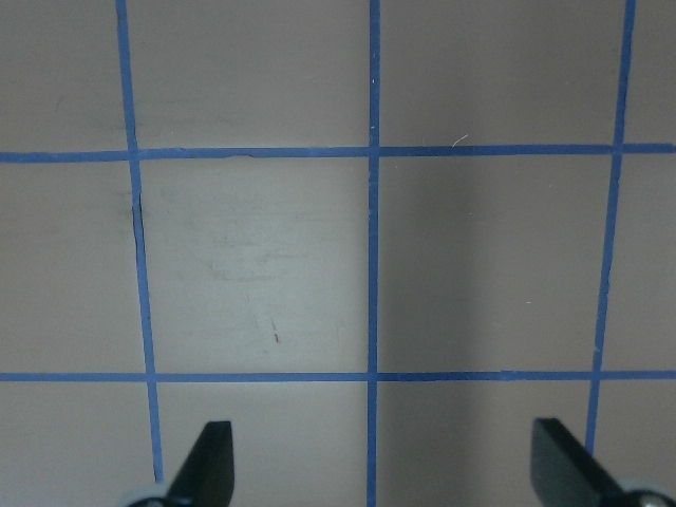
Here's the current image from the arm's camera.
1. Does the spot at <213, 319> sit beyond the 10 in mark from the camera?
yep
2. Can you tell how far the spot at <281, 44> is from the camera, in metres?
around 0.468 m
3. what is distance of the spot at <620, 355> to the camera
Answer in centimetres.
around 52.0 cm
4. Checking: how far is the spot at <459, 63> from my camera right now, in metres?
around 0.469 m
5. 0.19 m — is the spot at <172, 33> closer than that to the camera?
nope
